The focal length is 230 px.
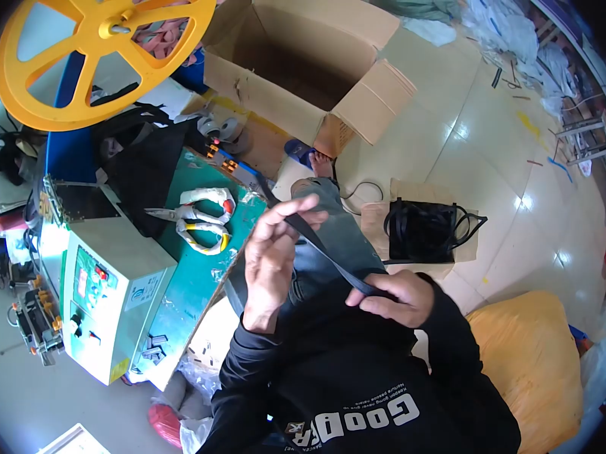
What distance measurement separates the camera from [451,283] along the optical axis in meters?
0.983

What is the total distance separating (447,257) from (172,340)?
3.026ft

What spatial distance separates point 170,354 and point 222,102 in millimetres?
1178

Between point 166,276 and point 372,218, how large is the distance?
63.2 cm

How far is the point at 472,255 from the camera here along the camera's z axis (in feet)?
2.320

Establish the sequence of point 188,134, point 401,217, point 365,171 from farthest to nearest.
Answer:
point 365,171, point 401,217, point 188,134

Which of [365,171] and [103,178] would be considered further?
[365,171]

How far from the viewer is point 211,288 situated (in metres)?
0.388

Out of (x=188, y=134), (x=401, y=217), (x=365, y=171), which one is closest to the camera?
(x=188, y=134)

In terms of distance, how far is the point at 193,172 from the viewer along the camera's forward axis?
14.84 inches

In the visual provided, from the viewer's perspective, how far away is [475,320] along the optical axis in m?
0.870

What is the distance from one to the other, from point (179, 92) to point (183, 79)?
0.070m

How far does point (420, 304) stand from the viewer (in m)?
0.228

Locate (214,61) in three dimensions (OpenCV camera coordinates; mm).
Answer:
(-264, -515, 546)

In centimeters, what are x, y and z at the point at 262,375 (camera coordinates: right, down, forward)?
(-5.9, 22.5, 29.6)

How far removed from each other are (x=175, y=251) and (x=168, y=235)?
35 mm

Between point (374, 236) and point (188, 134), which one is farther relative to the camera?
point (374, 236)

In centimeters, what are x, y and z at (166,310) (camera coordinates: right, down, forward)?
(-28.7, 17.5, 40.7)

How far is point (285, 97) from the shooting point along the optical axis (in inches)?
21.05

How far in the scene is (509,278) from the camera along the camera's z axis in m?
0.876

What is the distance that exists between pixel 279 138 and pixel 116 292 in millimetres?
1000

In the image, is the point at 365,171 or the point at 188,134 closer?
the point at 188,134

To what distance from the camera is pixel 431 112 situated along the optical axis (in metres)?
0.941
